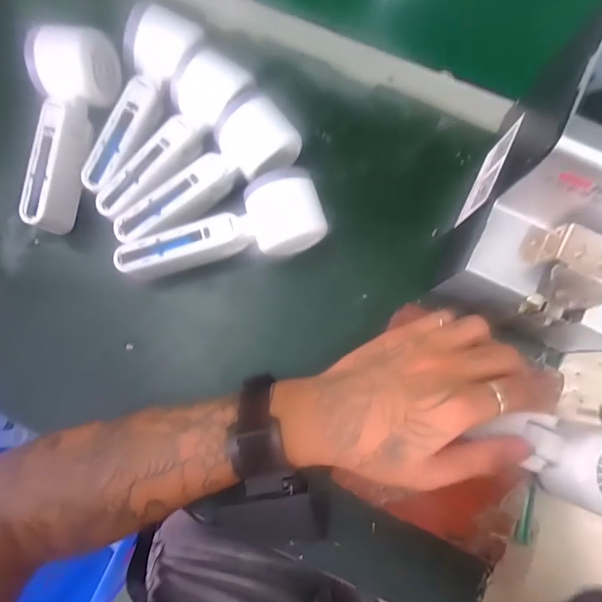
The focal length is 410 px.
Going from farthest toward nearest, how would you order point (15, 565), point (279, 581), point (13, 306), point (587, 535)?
point (279, 581), point (13, 306), point (587, 535), point (15, 565)

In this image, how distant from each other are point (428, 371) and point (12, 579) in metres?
0.275

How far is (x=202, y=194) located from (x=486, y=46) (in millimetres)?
498

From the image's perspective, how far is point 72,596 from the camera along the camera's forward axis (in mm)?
688

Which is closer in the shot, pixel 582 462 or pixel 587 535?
pixel 582 462

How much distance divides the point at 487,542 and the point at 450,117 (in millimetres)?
347

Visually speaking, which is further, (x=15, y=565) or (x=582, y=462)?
(x=582, y=462)

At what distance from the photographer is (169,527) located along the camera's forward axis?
0.468 metres

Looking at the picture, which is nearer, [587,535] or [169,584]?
[587,535]

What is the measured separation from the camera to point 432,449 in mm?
240

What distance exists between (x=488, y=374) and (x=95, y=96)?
36.3cm

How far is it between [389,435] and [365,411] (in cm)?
1.9

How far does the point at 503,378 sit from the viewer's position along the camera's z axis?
0.822ft

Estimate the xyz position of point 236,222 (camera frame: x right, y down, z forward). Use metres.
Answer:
(-0.051, -0.061, 0.318)

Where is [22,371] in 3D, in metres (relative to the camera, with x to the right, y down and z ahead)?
(-0.255, 0.065, 0.367)

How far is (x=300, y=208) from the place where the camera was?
328mm

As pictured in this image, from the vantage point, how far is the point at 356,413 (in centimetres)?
25.2

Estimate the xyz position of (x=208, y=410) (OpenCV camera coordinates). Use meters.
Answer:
(-0.062, 0.073, 0.270)

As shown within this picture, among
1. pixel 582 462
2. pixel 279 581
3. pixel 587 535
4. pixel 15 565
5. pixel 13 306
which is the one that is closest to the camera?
pixel 15 565

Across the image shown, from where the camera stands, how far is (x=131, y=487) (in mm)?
255

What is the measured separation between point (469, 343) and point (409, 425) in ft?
0.223

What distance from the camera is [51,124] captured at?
1.042 feet

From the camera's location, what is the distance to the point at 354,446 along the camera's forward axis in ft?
0.823
